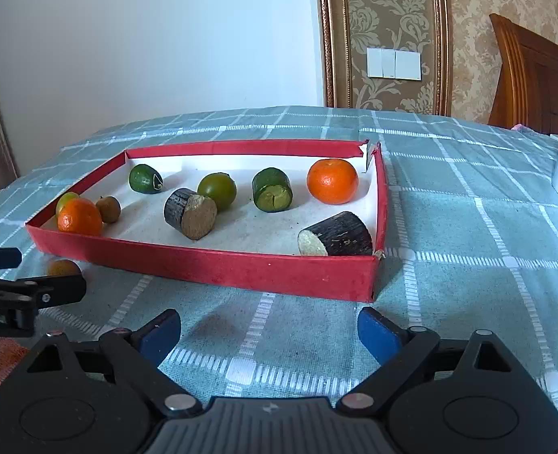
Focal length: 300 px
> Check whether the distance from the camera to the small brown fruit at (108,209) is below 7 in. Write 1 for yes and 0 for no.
0
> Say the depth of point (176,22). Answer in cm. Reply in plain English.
Point (176,22) lies at roughly 72.6 cm from the camera.
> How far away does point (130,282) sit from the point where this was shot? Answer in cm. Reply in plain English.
The z-distance from the camera to point (130,282) is 19.8 cm.
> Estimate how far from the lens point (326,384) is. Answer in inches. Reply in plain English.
From the lens, point (326,384) is about 5.1 in away.
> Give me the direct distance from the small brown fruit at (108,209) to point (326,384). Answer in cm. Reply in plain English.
A straight line from the small brown fruit at (108,209) to point (326,384) would be 24.4 cm long.
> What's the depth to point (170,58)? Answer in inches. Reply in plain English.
Measured from the camera, point (170,58) is 30.9 in away.
